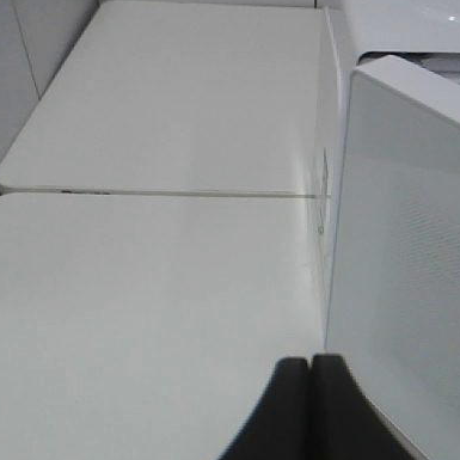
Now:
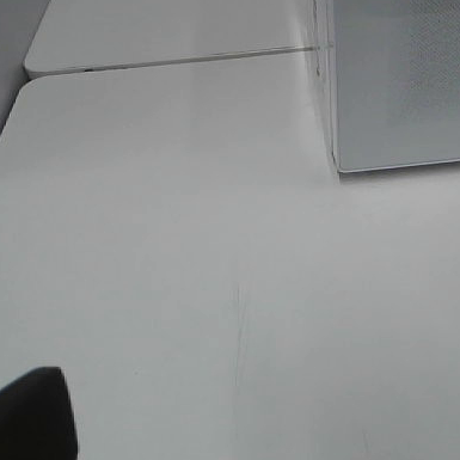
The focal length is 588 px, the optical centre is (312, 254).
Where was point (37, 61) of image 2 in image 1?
[10, 174]
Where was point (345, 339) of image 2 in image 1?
out of view
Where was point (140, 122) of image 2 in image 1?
[115, 262]
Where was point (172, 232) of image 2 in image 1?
[131, 415]
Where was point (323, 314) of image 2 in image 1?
out of view
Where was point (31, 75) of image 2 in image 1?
[1, 190]
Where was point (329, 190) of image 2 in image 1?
hidden
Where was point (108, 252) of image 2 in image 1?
[47, 436]
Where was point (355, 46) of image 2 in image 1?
[378, 244]
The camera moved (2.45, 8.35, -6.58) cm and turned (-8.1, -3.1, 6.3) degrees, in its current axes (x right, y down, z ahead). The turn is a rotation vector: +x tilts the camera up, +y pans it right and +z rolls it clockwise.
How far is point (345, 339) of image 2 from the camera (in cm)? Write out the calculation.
In image 1: out of view, so can't triangulate
Depth ≈ 42.2 cm
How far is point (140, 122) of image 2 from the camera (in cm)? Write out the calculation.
In image 1: (115, 262)
Lens distortion: small
Without the rotation = (115, 262) rotated by (8.1, 3.1, -6.3) degrees = (146, 199)
Parallax in y = 199 - 122 = 77 px
Pixels from centre = 199 - 254 = -55 px
Depth = (focal length · move down - pixels from centre · move ahead) / parallax = (588 · 8.35 - (-55) · (-6.58)) / 77 = (4909.8 - 361.9) / 77 = 4547.9 / 77 = 59.1 cm
